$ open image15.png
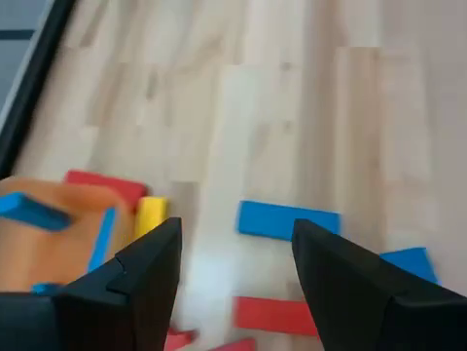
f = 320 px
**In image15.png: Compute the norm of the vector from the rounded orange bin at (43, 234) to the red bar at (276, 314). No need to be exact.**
10 inches

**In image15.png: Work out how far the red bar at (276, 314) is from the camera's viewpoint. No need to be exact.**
10 inches

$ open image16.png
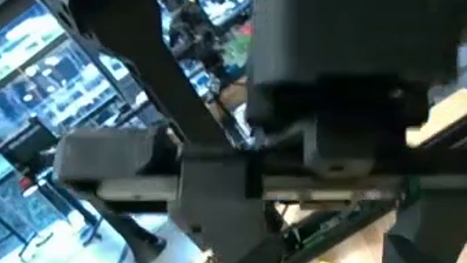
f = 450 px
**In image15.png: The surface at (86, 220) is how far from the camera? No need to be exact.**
13 inches

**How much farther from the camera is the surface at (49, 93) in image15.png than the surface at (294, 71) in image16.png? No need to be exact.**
11 inches

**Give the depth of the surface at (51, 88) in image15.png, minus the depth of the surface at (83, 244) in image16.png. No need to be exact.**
-154 inches

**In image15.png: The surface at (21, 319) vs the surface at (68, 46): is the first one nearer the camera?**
yes

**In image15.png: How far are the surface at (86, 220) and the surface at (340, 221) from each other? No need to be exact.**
10 inches

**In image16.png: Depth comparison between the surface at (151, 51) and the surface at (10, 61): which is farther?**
the surface at (10, 61)

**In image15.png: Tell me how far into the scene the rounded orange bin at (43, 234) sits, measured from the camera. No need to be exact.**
13 inches

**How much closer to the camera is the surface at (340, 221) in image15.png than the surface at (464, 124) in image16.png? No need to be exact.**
10 inches

